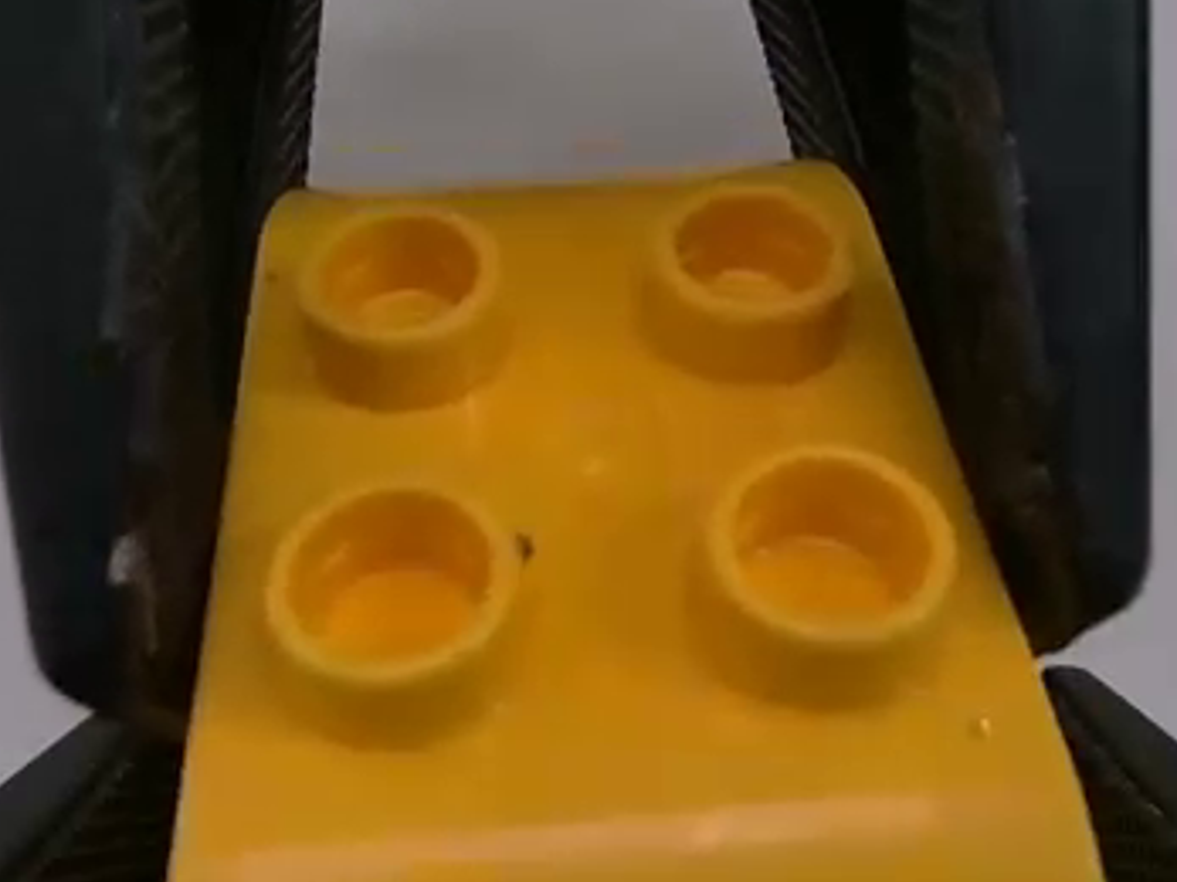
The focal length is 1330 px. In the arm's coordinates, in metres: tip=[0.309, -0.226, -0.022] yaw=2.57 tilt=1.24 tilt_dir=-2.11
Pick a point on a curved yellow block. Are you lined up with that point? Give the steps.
Curved yellow block: pixel (571, 469)
Spot straight below the gripper: (605, 754)
Offset right in the image ≈ 0.001 m
Offset up in the image ≈ -0.008 m (measured in the arm's xy plane; from this camera angle, the point appears above the landing spot)
Image right, in the arm's axes = (cos(yaw), sin(yaw)) = (cos(2.57), sin(2.57)) = (-0.841, 0.541)
Image up, in the arm's axes = (-sin(yaw), cos(yaw)) = (-0.541, -0.841)
Move = offset right × image right + offset up × image up = 0.001 × (-0.841, 0.541) + (-0.008) × (-0.541, -0.841) = (0.003, 0.007) m
New position = tip + move = (0.309, -0.226) + (0.003, 0.007) = (0.312, -0.219) m
Distance to move = √(0.003² + 0.007²) = 0.008 m
Lined up (within 0.02 m)? 0.008 < 0.02, so yes
